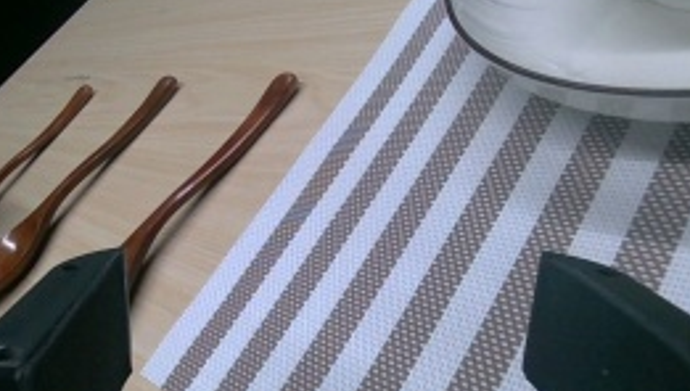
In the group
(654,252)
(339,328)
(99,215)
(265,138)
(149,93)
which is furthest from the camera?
(149,93)

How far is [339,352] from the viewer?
165 millimetres

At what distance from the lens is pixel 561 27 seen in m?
0.210

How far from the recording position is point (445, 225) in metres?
0.181

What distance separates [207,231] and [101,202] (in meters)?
0.096

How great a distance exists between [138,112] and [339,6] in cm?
13.2

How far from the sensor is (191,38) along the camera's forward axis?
1.300ft

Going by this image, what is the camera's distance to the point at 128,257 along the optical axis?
0.228 metres

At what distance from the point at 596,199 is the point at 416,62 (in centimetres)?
10.8

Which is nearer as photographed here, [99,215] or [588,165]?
[588,165]

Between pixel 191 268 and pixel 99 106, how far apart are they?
22.6cm

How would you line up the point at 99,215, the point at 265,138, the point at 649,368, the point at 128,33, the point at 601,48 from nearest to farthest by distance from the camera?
the point at 649,368, the point at 601,48, the point at 265,138, the point at 99,215, the point at 128,33

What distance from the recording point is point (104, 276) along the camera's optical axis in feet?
0.274

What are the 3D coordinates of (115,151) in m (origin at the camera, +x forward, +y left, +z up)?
(0.324, 0.134, 0.026)

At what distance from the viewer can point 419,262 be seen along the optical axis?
0.574 feet

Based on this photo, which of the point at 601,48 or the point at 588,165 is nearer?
the point at 588,165

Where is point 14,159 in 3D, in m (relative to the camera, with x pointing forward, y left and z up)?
(0.378, 0.230, 0.026)

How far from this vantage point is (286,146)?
0.822ft

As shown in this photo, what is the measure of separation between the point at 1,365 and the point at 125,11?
0.532 metres

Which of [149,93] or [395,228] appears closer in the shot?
[395,228]

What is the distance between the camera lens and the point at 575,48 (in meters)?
0.201

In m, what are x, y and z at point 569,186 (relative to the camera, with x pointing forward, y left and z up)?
(0.171, -0.062, 0.002)

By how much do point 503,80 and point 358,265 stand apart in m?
0.087
